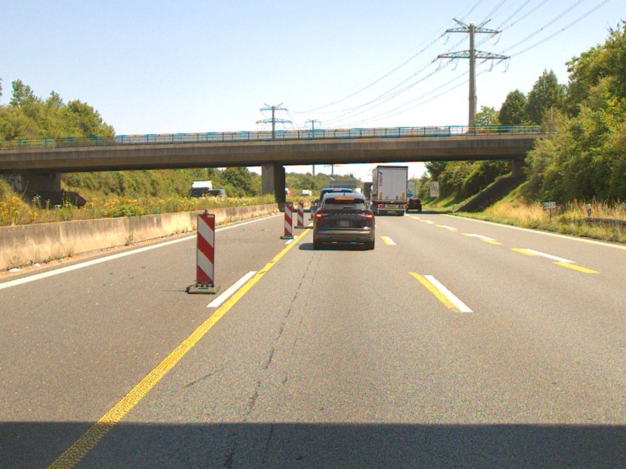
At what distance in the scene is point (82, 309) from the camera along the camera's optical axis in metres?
12.2

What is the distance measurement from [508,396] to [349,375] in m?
1.44

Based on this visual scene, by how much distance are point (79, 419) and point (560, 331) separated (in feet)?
20.4

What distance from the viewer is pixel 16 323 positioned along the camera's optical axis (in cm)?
1105

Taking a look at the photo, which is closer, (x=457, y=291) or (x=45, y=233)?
(x=457, y=291)

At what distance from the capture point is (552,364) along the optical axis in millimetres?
8608

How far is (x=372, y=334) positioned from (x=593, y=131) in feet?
150

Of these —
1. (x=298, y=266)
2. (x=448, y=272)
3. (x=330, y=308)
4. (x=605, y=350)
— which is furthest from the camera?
(x=298, y=266)

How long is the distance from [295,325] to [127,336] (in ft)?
6.49

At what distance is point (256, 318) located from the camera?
1184cm

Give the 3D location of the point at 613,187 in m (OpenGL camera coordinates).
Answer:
(16.10, 2.41, -48.95)

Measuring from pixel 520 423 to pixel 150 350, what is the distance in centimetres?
432

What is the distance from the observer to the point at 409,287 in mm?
15844

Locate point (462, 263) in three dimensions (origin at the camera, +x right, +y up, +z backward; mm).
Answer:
(3472, -643, -21471)

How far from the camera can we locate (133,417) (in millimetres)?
6526

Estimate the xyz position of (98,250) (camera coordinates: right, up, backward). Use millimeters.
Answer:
(-5535, -382, -24306)

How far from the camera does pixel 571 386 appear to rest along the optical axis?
7537 millimetres

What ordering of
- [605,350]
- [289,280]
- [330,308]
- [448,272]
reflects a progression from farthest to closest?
[448,272], [289,280], [330,308], [605,350]

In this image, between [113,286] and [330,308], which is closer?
[330,308]

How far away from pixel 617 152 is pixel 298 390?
151 feet

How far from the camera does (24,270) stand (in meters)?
18.2

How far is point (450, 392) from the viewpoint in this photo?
728 centimetres
